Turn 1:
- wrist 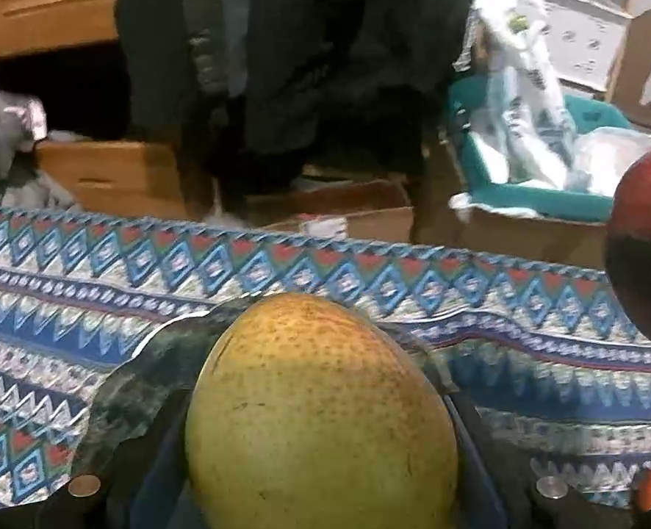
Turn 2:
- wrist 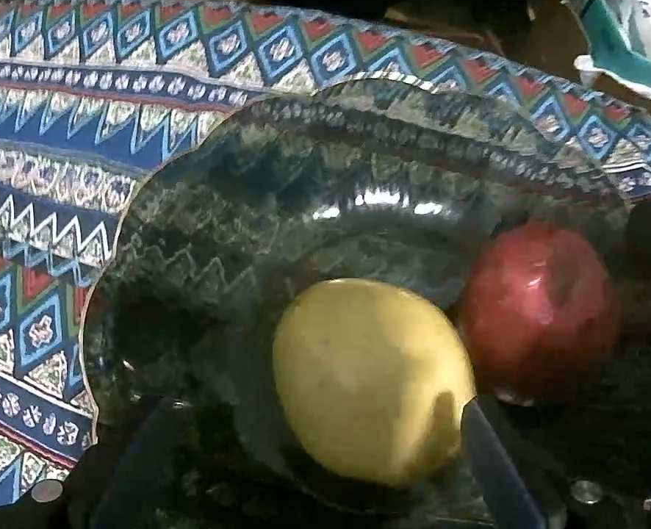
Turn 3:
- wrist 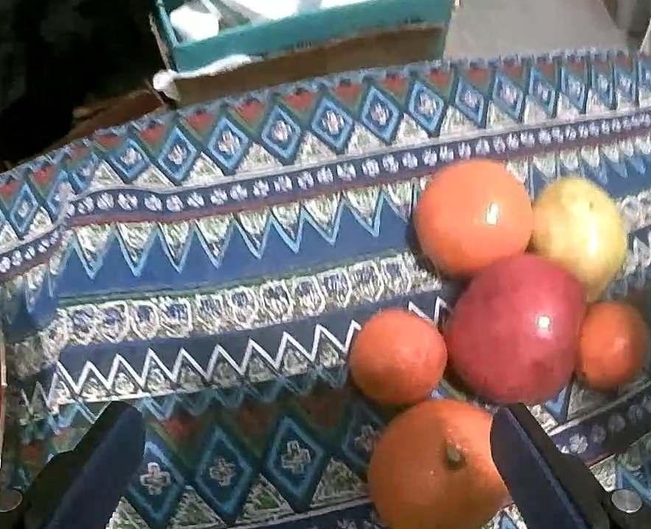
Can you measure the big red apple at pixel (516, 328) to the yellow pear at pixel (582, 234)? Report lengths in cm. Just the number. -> 7.8
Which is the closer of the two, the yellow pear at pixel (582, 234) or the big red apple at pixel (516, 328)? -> big red apple
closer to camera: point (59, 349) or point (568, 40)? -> point (59, 349)
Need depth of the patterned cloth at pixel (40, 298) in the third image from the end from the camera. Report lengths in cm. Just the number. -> 35.1
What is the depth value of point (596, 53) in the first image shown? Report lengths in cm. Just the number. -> 64.5
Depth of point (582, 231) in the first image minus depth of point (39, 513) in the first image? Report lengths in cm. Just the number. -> 49.3
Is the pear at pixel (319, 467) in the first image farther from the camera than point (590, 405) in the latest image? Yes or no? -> No
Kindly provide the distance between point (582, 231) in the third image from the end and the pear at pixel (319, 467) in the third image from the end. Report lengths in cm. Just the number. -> 59.9
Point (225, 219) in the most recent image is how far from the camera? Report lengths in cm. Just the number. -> 27.3
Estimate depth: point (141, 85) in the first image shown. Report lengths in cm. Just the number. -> 56.1
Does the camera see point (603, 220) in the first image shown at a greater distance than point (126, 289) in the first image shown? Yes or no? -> Yes
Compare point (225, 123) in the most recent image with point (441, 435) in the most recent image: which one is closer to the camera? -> point (441, 435) in the most recent image
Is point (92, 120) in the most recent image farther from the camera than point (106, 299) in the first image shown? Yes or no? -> Yes
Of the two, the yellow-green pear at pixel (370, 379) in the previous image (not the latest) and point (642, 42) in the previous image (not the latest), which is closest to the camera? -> yellow-green pear at pixel (370, 379) in the previous image (not the latest)
